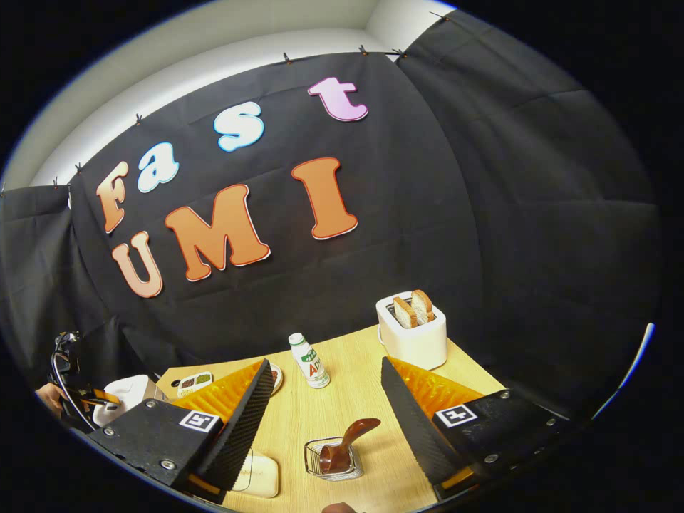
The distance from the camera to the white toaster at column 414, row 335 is 428 mm.
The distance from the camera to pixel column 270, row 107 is 695 mm.
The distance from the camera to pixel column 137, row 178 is 608 mm.
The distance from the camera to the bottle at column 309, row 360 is 490 mm.
